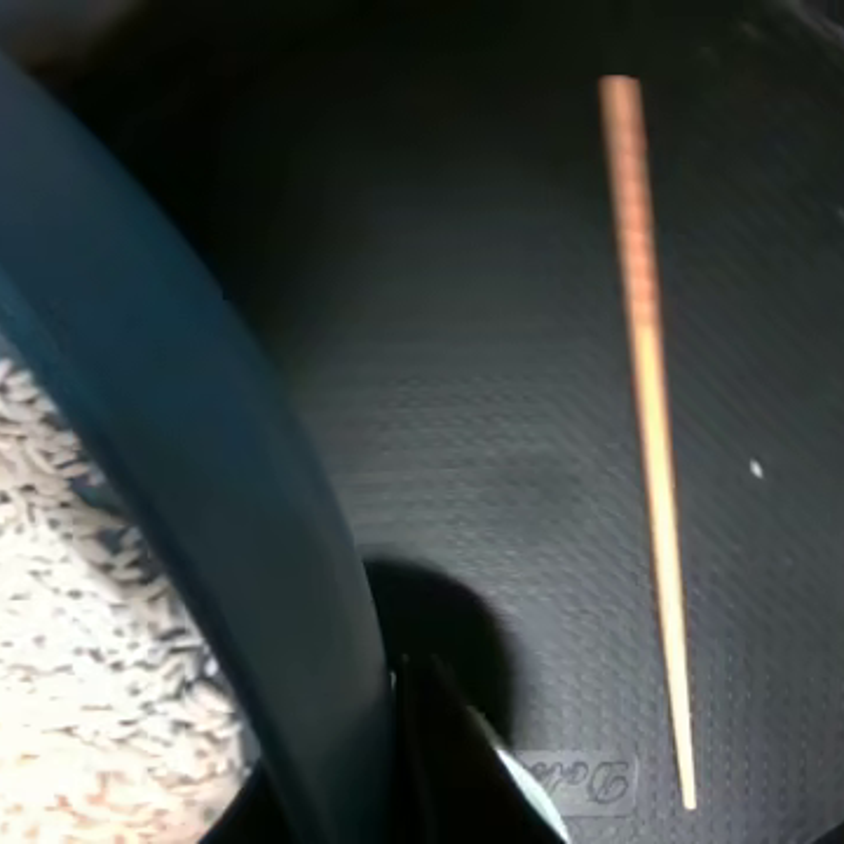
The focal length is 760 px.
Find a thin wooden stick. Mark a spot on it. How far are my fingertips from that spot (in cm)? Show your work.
Where the fingertips would meet: pixel (371, 693), depth ≈ 9.5 cm
Thin wooden stick: pixel (620, 90), depth ≈ 22.0 cm
Forward = object depth − fingertip depth = 22.0 − 9.5 = 12.5 cm
Right of the fingertips ≈ 7.1 cm
Down from the fingertips ≈ -13.1 cm
Total distance = √(forward² + right² + down²) = √(12.5² + 7.1² + (-13.1)²) = 19.4 cm
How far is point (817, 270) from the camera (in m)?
0.229
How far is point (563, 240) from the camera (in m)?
0.228
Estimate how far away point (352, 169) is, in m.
0.224
